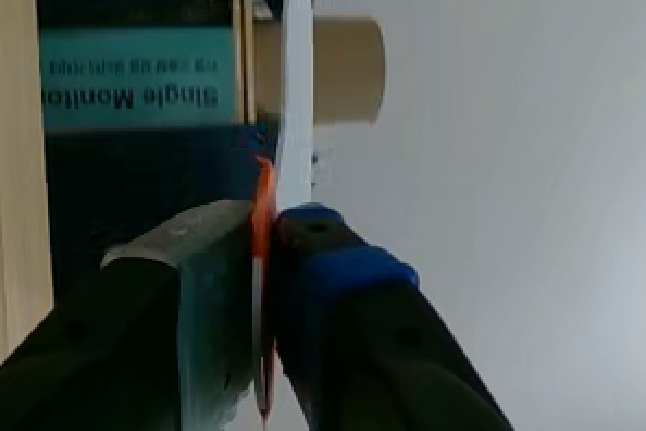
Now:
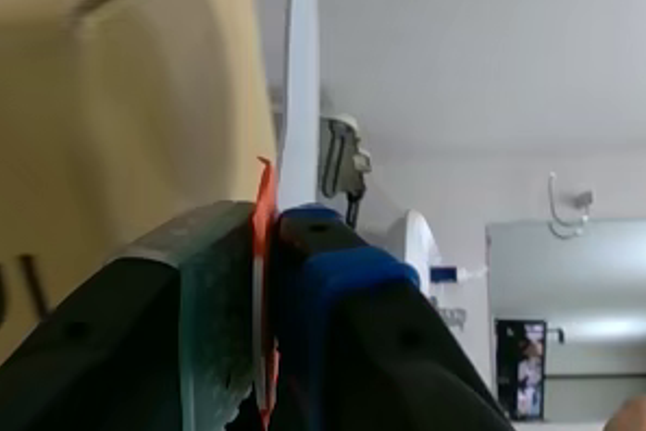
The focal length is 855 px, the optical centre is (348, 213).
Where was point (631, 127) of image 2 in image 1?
out of view
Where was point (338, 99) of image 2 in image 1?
out of view
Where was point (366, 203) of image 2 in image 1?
out of view
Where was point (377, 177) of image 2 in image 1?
out of view
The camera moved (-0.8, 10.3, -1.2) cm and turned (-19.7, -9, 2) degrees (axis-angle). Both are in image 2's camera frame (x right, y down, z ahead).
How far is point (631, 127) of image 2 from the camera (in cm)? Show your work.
Match in image 1: out of view, so can't triangulate
Depth ≈ 234.2 cm
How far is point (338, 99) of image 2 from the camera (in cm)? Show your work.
Match in image 1: out of view, so can't triangulate
Depth ≈ 225.2 cm
